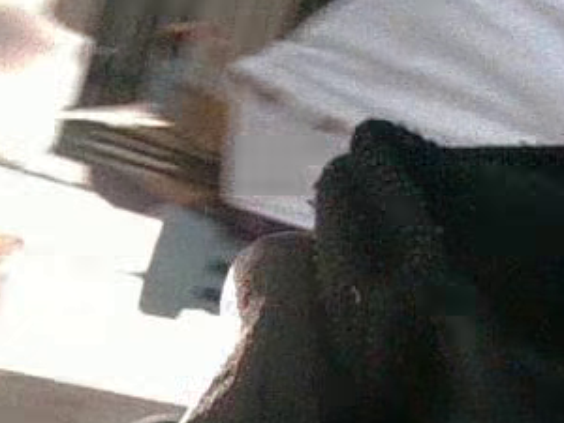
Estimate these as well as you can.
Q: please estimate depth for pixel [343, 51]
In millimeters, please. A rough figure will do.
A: Approx. 708 mm.
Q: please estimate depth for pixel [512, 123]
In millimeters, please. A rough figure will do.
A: Approx. 682 mm.
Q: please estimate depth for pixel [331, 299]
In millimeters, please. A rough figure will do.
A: Approx. 72 mm.
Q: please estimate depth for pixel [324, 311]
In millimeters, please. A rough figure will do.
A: Approx. 71 mm.
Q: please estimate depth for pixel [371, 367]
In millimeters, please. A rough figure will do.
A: Approx. 64 mm.
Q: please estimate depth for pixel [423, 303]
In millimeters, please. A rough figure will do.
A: Approx. 63 mm.
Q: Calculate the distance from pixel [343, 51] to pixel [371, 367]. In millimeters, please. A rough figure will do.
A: Approx. 666 mm.
